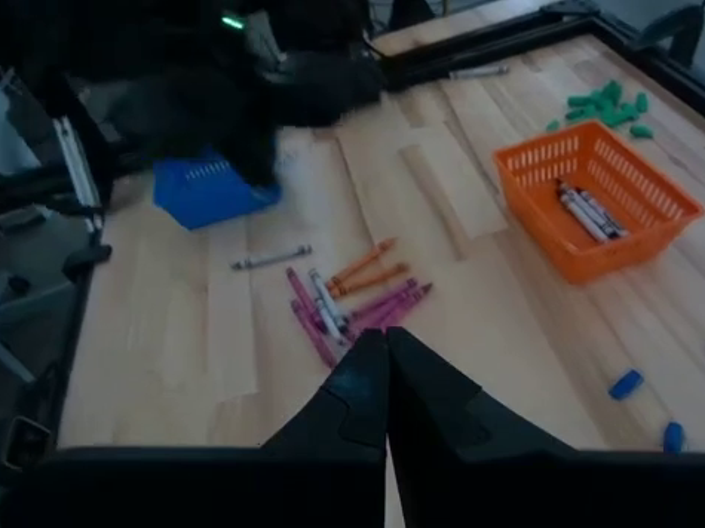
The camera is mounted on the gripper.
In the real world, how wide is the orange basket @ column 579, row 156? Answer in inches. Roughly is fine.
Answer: 5 in
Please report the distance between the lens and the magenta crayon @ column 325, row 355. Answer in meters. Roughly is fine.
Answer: 0.43 m
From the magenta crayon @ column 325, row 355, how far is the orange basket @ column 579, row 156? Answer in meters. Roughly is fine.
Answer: 0.33 m
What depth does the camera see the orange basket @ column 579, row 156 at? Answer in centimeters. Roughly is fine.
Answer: 50 cm
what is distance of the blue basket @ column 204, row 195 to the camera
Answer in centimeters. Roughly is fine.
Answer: 56 cm
